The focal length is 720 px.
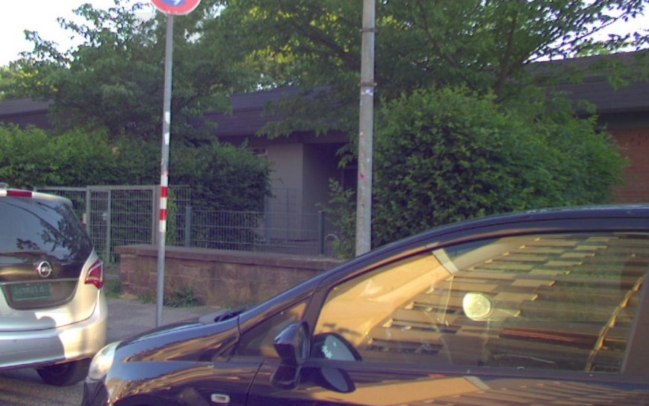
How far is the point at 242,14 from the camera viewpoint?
12495 mm

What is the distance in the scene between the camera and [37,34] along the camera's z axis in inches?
602

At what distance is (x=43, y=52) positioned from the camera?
1592 centimetres

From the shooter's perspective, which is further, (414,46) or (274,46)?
(274,46)

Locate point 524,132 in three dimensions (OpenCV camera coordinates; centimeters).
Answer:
(207, -74, 819)

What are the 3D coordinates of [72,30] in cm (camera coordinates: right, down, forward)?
(-547, -365, 1496)

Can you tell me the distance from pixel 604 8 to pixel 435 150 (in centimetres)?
355

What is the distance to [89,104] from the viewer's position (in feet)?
49.2

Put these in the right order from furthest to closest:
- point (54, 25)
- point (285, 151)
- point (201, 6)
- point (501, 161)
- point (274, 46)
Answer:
point (285, 151) → point (54, 25) → point (274, 46) → point (501, 161) → point (201, 6)

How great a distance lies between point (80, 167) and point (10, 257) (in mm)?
8337

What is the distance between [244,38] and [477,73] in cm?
364

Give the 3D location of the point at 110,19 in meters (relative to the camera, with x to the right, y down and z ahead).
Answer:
(-4.48, -3.75, 14.56)

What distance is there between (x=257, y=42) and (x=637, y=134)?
8493 mm

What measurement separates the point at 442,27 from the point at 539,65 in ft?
5.09

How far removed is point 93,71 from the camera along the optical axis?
1697 centimetres

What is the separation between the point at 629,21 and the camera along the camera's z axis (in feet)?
36.8

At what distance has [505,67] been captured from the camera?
10.6m

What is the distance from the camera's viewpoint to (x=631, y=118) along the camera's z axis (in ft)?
54.9

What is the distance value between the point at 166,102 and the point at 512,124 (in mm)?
9997

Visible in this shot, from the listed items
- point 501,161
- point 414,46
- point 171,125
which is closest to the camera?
point 501,161

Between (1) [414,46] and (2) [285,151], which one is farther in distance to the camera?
(2) [285,151]

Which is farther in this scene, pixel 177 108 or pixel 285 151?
pixel 285 151

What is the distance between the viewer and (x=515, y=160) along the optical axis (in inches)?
324
